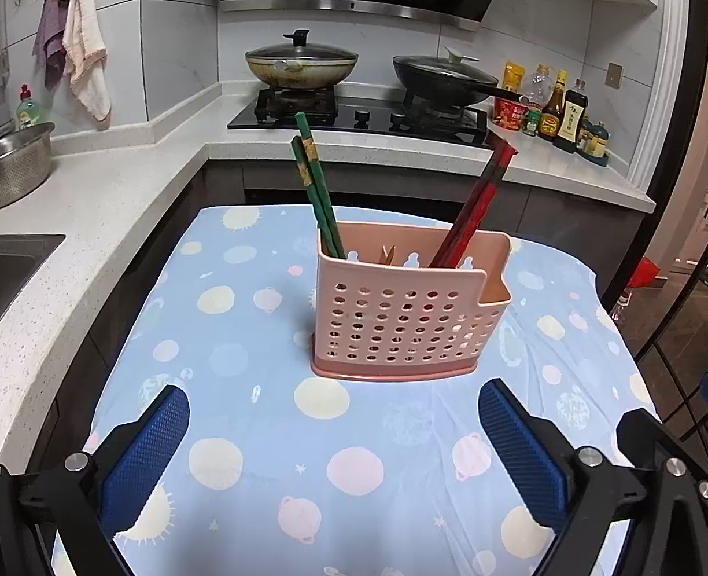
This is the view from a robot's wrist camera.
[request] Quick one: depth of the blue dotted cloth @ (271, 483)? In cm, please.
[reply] 26.3cm
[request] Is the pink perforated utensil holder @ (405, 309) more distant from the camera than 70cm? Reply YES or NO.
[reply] NO
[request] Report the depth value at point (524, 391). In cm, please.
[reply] 36.1cm
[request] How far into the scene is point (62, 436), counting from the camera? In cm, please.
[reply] 25.0cm
